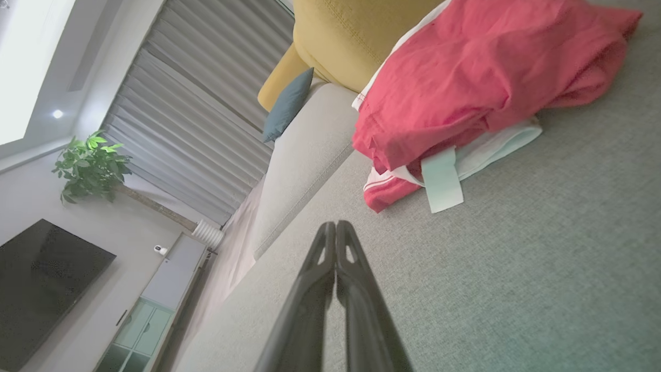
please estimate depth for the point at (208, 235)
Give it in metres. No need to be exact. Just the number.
3.5

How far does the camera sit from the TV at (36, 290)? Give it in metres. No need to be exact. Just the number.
1.9

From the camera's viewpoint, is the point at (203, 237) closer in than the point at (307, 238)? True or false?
false

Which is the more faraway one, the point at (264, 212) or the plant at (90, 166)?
plant at (90, 166)

